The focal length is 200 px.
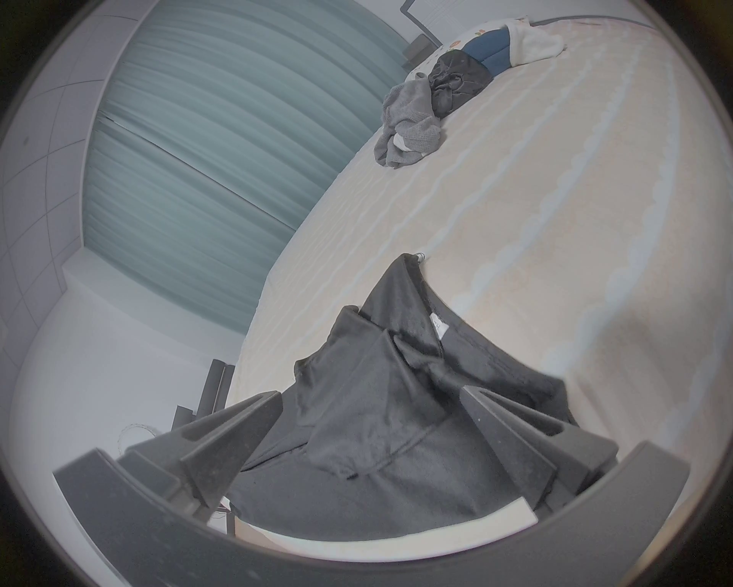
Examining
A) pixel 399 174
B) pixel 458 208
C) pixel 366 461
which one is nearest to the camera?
pixel 366 461

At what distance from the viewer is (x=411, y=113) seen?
0.876 feet

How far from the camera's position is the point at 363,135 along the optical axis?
3.918 ft

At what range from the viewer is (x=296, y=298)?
477 millimetres

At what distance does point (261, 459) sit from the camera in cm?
23.3

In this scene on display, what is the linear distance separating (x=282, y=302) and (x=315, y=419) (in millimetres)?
459

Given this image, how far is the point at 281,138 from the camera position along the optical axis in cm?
111.0

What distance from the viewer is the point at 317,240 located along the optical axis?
1.993ft

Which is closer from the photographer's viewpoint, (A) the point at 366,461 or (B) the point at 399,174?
(A) the point at 366,461

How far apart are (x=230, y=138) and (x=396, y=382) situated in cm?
177.8

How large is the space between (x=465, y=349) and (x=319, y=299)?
284 millimetres

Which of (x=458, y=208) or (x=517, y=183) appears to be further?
(x=458, y=208)

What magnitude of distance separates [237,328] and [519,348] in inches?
108.87

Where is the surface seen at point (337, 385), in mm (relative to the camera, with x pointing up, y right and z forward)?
(-92, -29, 189)

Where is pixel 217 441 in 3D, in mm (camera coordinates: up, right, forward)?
(-47, -48, 45)

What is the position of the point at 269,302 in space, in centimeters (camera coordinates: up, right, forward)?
(-3.7, -40.2, 77.7)

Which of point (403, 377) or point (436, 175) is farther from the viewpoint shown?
point (436, 175)

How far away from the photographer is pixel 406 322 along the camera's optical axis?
0.519ft

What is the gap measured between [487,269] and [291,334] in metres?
0.373

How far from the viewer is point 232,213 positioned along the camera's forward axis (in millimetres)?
1381

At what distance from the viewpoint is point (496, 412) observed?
0.061m

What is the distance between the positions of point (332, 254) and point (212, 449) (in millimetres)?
399

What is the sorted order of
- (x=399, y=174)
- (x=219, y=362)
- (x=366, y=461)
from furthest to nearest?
(x=219, y=362), (x=399, y=174), (x=366, y=461)
